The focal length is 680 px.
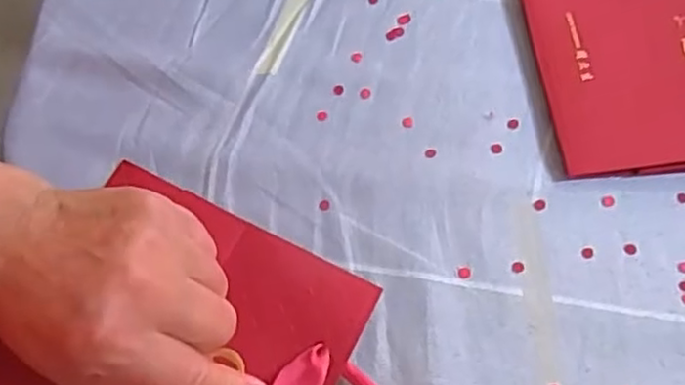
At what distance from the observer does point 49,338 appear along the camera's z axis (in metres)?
0.23

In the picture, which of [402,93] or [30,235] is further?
[402,93]

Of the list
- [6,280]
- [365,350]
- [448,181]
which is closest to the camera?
[6,280]

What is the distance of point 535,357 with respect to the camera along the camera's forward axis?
30.2cm

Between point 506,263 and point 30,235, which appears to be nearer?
point 30,235

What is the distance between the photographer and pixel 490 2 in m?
0.38

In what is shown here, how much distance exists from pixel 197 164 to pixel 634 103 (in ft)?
0.72

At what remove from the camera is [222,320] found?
0.26 metres

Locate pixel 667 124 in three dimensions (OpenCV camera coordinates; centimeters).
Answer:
(15.9, -3.3, 34.5)

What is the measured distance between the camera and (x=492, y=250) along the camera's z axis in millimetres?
320

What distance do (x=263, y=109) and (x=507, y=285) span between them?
0.14 metres

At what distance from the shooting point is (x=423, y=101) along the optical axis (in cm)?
35.1

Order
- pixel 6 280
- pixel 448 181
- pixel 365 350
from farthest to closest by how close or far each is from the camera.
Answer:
pixel 448 181 → pixel 365 350 → pixel 6 280

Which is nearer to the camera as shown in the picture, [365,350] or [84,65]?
[365,350]

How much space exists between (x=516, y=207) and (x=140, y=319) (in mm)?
185

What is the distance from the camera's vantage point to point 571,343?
1.007 feet

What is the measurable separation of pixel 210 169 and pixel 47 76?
0.10 m

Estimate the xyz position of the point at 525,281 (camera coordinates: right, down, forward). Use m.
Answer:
(0.084, 0.042, 0.316)

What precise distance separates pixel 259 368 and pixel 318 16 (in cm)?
19.0

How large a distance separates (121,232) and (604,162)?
22.9 centimetres

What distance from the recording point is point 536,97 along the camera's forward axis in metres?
0.36

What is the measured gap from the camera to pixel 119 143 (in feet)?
1.06

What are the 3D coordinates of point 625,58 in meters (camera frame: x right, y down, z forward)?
(0.144, -0.068, 0.361)
